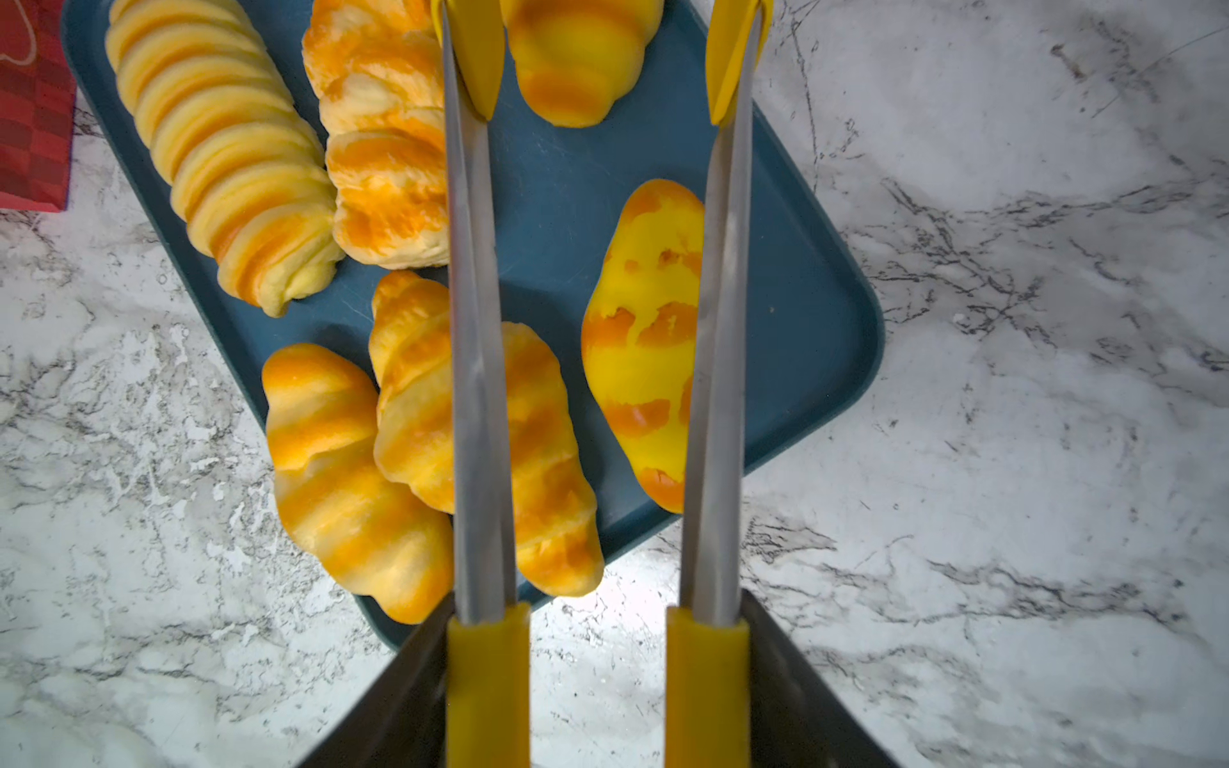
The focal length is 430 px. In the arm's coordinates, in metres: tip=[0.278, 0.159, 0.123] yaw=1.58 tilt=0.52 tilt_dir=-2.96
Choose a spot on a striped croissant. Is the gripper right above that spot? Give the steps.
Striped croissant: pixel (561, 561)
Going straight down, the gripper lands at: (624, 498)
Gap right in the image ≈ -0.024 m
Gap up in the image ≈ -0.017 m
Image right, in the arm's axes = (cos(yaw), sin(yaw)) = (cos(1.58), sin(1.58)) = (-0.009, 1.000)
Image up, in the arm's axes = (-sin(yaw), cos(yaw)) = (-1.000, -0.009)
Move = gap right · image right + gap up · image up = -0.024 · (-0.009, 1.000) + (-0.017) · (-1.000, -0.009) = (0.017, -0.024) m
Target = tip + move = (0.278, 0.159) + (0.017, -0.024) = (0.295, 0.135) m
Length of the move = √(0.017² + (-0.024)²) = 0.029 m
Lined up (within 0.02 m)? 0.029 ≥ 0.02, so no
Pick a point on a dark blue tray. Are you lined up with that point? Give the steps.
Dark blue tray: pixel (565, 177)
Going straight down, the gripper lands at: (624, 498)
Gap right in the image ≈ -0.029 m
Gap up in the image ≈ 0.143 m
Image right, in the arm's axes = (cos(yaw), sin(yaw)) = (cos(1.58), sin(1.58)) = (-0.009, 1.000)
Image up, in the arm's axes = (-sin(yaw), cos(yaw)) = (-1.000, -0.009)
Move = gap right · image right + gap up · image up = -0.029 · (-0.009, 1.000) + 0.143 · (-1.000, -0.009) = (-0.143, -0.030) m
Target = tip + move = (0.278, 0.159) + (-0.143, -0.030) = (0.135, 0.129) m
Length of the move = √((-0.143)² + (-0.030)²) = 0.146 m
Lined up (within 0.02 m)? 0.146 ≥ 0.02, so no
